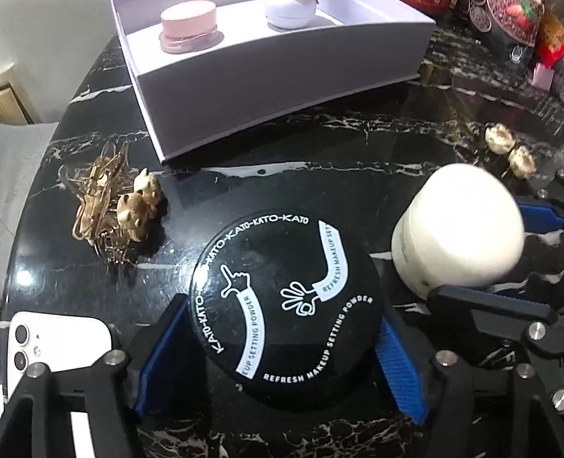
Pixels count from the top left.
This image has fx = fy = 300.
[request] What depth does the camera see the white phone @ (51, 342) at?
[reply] About 103 mm
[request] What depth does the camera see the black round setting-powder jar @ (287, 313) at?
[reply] About 95 mm
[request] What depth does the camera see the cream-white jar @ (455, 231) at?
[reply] About 96 mm
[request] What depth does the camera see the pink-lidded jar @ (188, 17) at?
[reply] About 191 mm
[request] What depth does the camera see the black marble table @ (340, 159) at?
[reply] About 169 mm
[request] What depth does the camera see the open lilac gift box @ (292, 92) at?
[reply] About 172 mm
